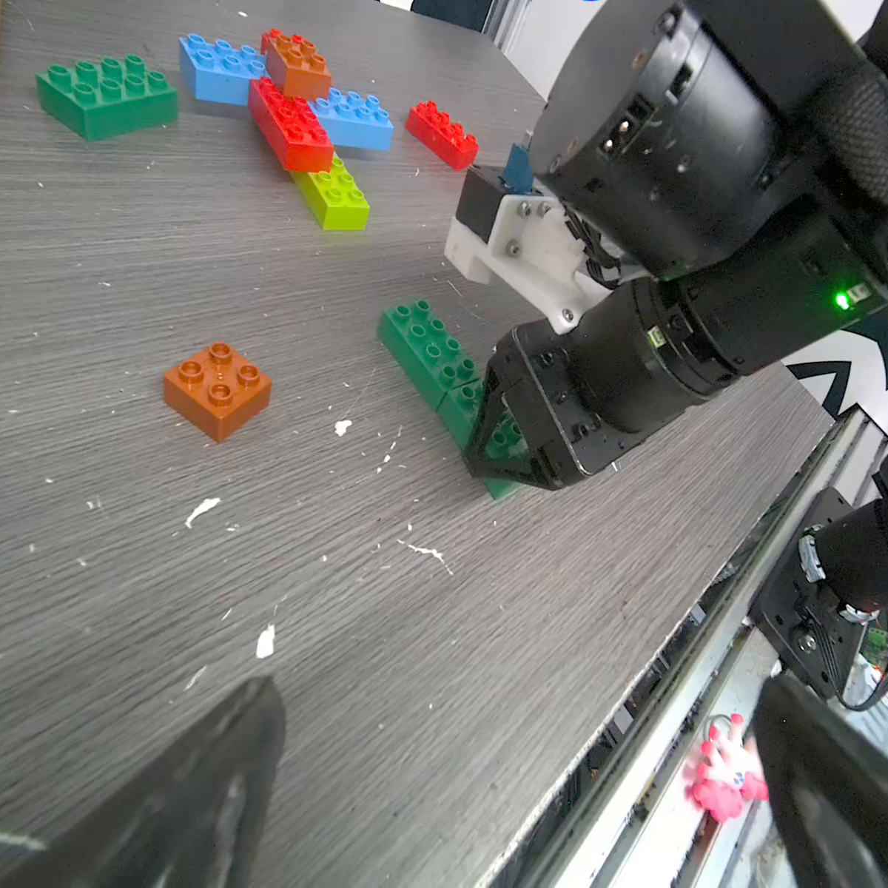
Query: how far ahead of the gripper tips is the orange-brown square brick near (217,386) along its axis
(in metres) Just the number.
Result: 0.145
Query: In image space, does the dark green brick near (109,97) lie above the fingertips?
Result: Yes.
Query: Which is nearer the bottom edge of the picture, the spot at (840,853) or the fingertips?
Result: The spot at (840,853).
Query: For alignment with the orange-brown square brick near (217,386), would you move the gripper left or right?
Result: left
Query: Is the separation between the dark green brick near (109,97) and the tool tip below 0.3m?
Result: No.
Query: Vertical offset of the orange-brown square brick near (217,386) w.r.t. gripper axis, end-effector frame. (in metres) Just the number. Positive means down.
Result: -0.002
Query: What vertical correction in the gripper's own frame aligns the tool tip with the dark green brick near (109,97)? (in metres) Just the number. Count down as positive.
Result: -0.119
